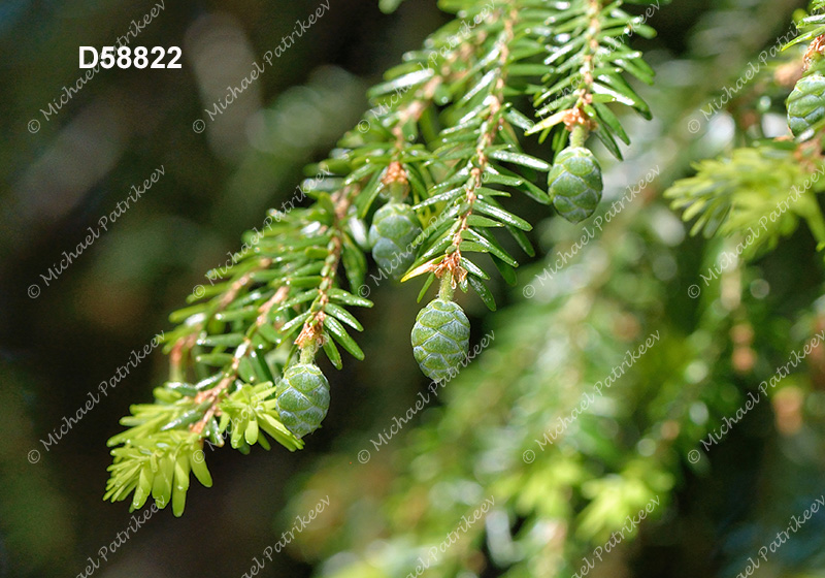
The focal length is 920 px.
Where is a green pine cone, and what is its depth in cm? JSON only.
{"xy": [440, 339], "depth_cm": 16.8}
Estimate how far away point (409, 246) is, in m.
0.190
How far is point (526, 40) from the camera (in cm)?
21.4
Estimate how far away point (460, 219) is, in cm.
18.2
